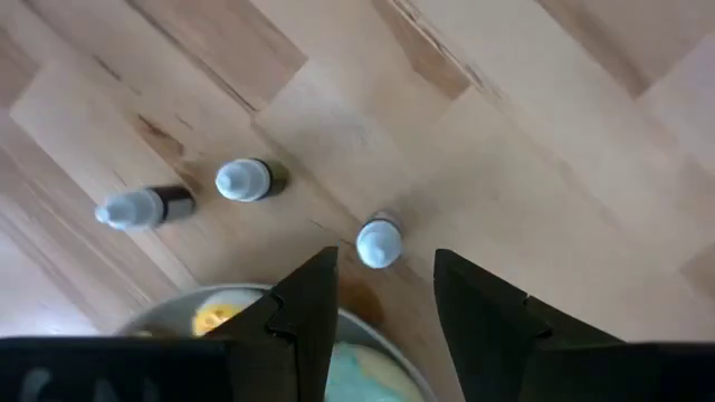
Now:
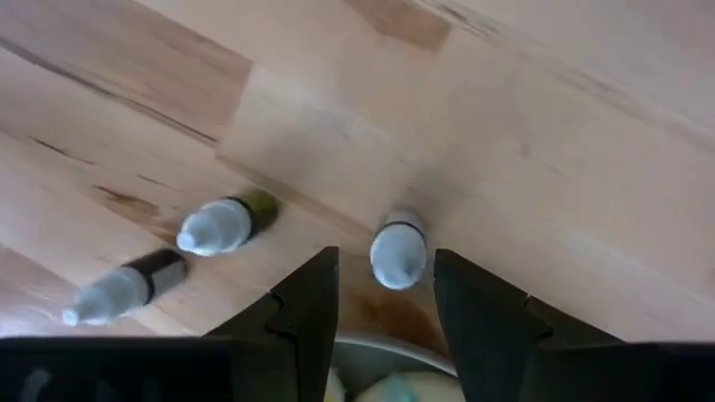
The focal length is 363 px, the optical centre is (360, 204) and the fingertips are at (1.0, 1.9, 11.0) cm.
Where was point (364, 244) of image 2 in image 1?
[349, 229]
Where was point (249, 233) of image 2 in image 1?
[263, 195]
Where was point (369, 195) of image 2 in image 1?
[365, 192]
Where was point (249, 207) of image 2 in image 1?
[271, 174]
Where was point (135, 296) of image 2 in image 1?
[153, 215]
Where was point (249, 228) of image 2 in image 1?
[266, 190]
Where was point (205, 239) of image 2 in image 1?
[237, 186]
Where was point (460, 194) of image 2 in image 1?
[437, 214]
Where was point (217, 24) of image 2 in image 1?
[288, 17]
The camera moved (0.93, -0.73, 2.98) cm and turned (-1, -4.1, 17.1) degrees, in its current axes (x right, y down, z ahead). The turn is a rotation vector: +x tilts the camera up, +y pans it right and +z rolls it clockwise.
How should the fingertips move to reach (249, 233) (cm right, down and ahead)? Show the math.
In image 1: (263, 195)
Lens distortion: small
With the camera's turn undone = (263, 195) rotated by (1, 4.1, -17.1) degrees = (291, 214)
Disparity in x = 291 − 249 = 42 px
Pixels from centre = 291 − 360 = -69 px
Depth = (focal length × move right − pixels from centre × move ahead) ÷ disparity = (363 × 0.93 − (-69) × 2.98) ÷ 42 = (337.59 − (-205.62)) ÷ 42 = 543.21 ÷ 42 = 12.9 cm
Right of the camera = (x − centre x) × depth ÷ focal length = (249 − 360) × 12.9 ÷ 363 = -3.9 cm
Down from the camera = (y − centre y) × depth ÷ focal length = (233 − 204) × 12.9 ÷ 363 = 1.0 cm
From the fingertips = (right, down, depth) − fingertips = (-3.9, 1.0, 12.9) − (1.0, 1.9, 11.0) = (-4.9, -0.9, 1.9) cm
If I closed now, would that point be between the fingertips? no
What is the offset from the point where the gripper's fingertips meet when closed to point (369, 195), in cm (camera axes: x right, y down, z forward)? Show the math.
In image 1: (365, 192)
Lens distortion: small
With the camera's turn undone = (365, 192) rotated by (1, 4.1, -17.1) degrees = (386, 181)
Disparity in x = 386 − 369 = 17 px
Pixels from centre = 386 − 360 = 26 px
Depth = (focal length × move right − pixels from centre × move ahead) ÷ disparity = (363 × 0.93 − 26 × 2.98) ÷ 17 = (337.59 − 77.48) ÷ 17 = 260.11 ÷ 17 = 15.3 cm
Right of the camera = (x − centre x) × depth ÷ focal length = (369 − 360) × 15.3 ÷ 363 = 0.4 cm
Down from the camera = (y − centre y) × depth ÷ focal length = (195 − 204) × 15.3 ÷ 363 = -0.4 cm
From the fingertips = (right, down, depth) − fingertips = (0.4, -0.4, 15.3) − (1.0, 1.9, 11.0) = (-0.6, -2.3, 4.3) cm
If I closed now, would that point be between the fingertips? no
